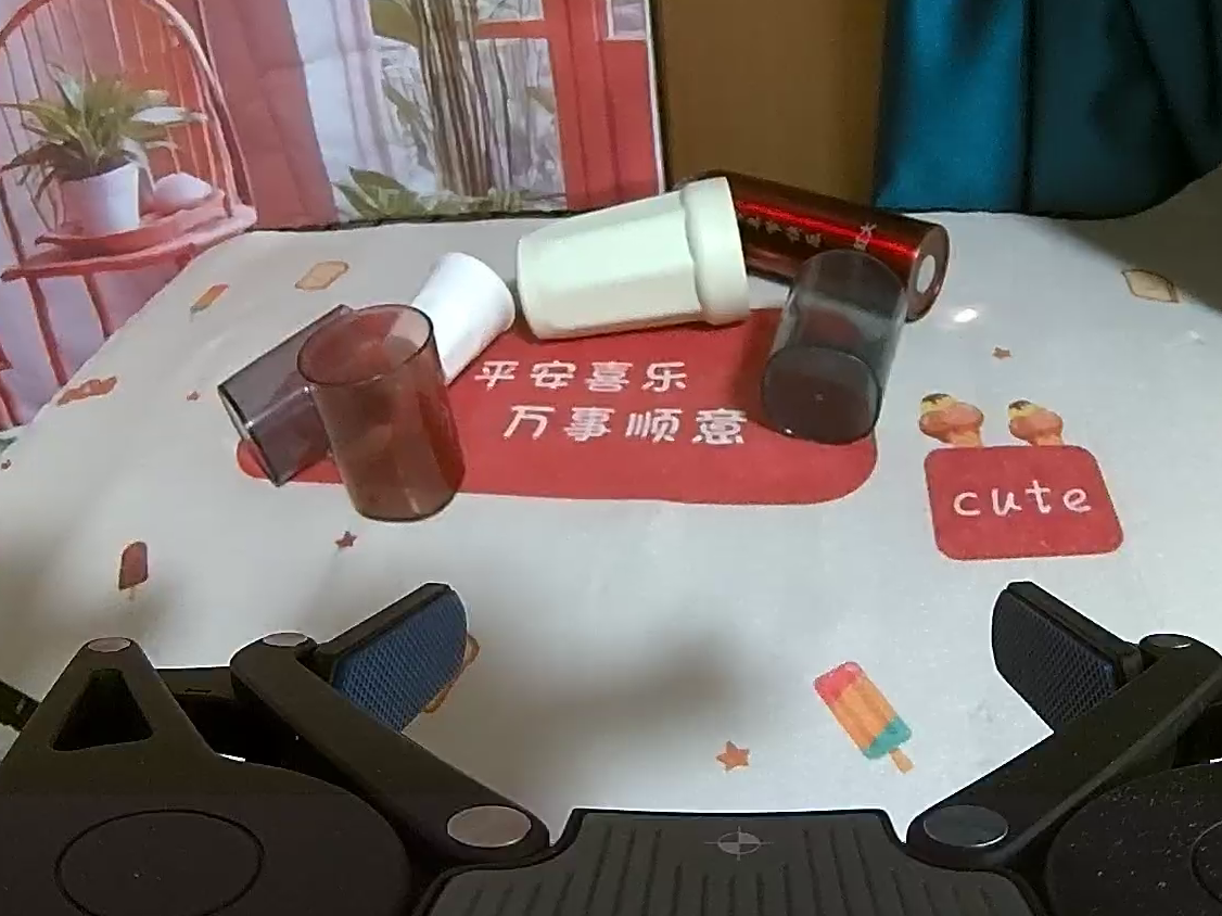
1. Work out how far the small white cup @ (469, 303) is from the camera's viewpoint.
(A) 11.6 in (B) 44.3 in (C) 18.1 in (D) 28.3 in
C
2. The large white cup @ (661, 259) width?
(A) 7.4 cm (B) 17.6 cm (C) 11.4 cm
A
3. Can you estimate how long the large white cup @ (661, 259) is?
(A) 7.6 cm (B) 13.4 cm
B
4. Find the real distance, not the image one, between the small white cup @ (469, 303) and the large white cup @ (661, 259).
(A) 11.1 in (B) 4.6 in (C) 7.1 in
B
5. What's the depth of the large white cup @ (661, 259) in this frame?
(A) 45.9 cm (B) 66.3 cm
A
